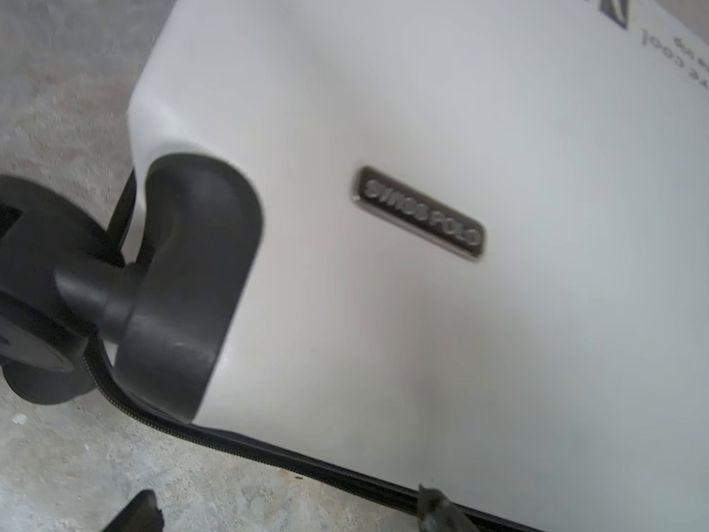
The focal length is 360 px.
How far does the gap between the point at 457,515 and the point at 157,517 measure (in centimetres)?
7.3

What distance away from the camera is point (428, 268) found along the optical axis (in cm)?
14.2

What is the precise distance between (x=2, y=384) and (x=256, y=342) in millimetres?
251

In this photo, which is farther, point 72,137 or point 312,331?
point 72,137

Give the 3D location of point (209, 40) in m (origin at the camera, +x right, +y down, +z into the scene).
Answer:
(-0.052, -0.073, 0.125)

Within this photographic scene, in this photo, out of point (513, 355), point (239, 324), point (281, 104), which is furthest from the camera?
point (513, 355)

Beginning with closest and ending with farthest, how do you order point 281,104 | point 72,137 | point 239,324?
1. point 239,324
2. point 281,104
3. point 72,137

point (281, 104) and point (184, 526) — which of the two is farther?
point (184, 526)

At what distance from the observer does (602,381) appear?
176 mm

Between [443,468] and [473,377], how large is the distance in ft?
0.111

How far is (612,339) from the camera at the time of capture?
0.602 feet

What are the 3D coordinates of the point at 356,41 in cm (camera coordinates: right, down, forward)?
(-0.2, -8.3, 15.5)

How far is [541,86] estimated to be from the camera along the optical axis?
7.93 inches

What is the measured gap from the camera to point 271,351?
0.349ft

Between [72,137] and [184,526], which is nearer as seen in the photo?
[184,526]

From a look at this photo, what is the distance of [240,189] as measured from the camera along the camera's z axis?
11.5 centimetres

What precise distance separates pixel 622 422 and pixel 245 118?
0.198 metres

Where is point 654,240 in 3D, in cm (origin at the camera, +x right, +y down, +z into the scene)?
(14.1, -0.9, 21.0)

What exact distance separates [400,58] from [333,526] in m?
0.316

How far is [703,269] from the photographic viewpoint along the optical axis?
0.223 metres

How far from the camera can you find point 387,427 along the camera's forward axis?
127 millimetres

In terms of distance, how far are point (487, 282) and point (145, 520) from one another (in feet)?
0.453

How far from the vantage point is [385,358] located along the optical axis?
0.127 metres
